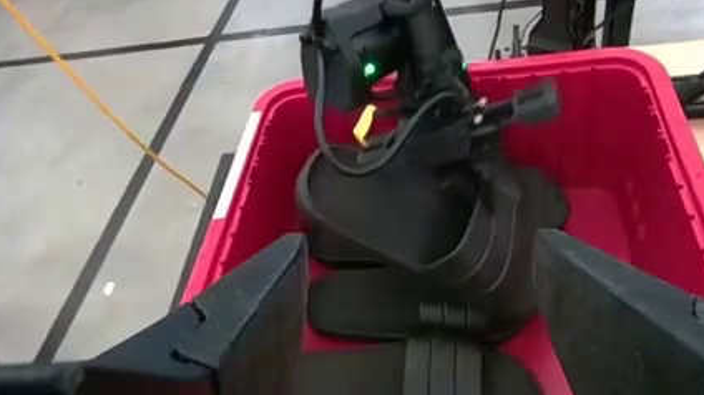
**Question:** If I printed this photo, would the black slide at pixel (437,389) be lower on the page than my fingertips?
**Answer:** yes

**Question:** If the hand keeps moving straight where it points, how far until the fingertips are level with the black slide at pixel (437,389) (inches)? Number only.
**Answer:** 11.8

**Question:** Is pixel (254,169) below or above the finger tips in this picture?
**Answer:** above

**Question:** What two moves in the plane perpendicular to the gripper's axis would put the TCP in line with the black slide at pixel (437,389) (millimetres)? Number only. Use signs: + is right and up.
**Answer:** (52, -321)

